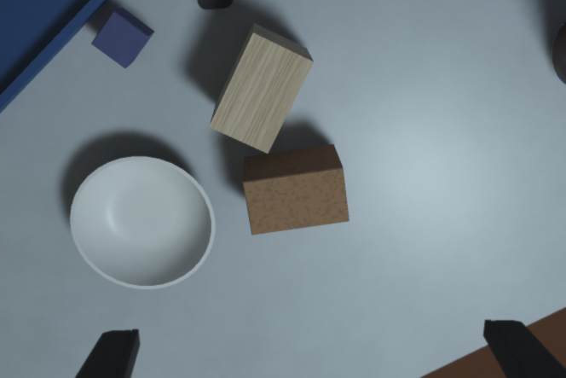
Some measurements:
Input: How far past the fingertips, in the pointing direction, is the bowl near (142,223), in inches? Answer in JSON.
Output: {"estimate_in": 13.0}
Input: From the end effector's own viewpoint, up or down to point at the cube near (123,37)? Answer in JSON.
Output: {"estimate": "up"}
Input: What is the Euclidean distance from the gripper fingertips to the box near (295,189), in inches? Answer in JSON.
Output: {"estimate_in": 11.5}
Input: Tell me the gap between the fingertips and the block near (261,88). Use inches. Answer in JSON.
Output: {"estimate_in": 10.9}
Input: In this wrist-cam shot, is the bowl on the left or the right side of the fingers? Answer in JSON.
Output: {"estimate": "left"}
Input: Quick one: lateral offset from the jaws to the cube near (123,37), in inches? Answer in JSON. Use signs: + is right.
Output: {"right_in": -4.2}
